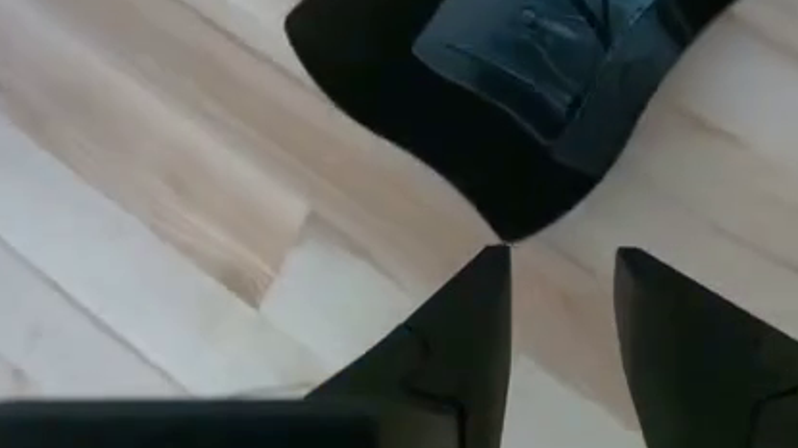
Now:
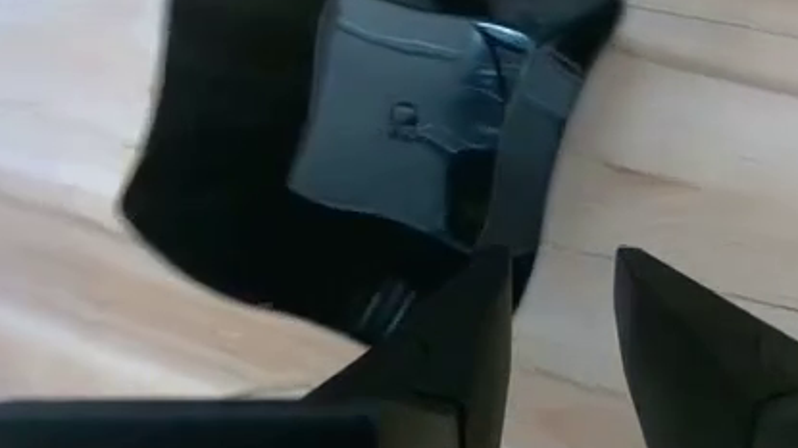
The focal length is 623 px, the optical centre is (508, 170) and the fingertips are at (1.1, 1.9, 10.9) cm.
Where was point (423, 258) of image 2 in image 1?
[507, 138]
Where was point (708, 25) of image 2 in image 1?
out of view
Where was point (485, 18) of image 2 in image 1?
out of view
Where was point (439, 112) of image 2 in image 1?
[556, 24]
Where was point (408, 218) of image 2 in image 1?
[504, 103]
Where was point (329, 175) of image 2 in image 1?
[448, 50]
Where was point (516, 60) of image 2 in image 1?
[636, 0]
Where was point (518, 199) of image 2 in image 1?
[602, 115]
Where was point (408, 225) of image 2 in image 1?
[502, 109]
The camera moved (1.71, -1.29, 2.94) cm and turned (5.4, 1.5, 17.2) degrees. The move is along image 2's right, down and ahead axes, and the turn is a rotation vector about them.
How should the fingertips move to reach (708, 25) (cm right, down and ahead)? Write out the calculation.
Match in image 1: out of view, so can't triangulate
Estimated depth ≈ 14.0 cm
Right of the camera = (x - centre x) × depth / focal length = (708 - 508) × 14.0 / 623 = 4.5 cm
Down from the camera = (y - centre y) × depth / focal length = (25 - 170) × 14.0 / 623 = -3.3 cm
From the fingertips = (right, down, depth) - fingertips = (4.5, -3.3, 14.0) - (1.1, 1.9, 10.9) = (3.4, -5.2, 3.1) cm
Is that point where the fingertips would close? no
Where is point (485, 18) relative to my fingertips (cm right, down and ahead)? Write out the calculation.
Match in image 1: out of view, so can't triangulate
Estimated depth ≈ 12.4 cm
Right of the camera = (x - centre x) × depth / focal length = (485 - 508) × 12.4 / 623 = -0.5 cm
Down from the camera = (y - centre y) × depth / focal length = (18 - 170) × 12.4 / 623 = -3.0 cm
From the fingertips = (right, down, depth) - fingertips = (-0.5, -3.0, 12.4) - (1.1, 1.9, 10.9) = (-1.6, -4.9, 1.5) cm
Is that point where the fingertips would close? no
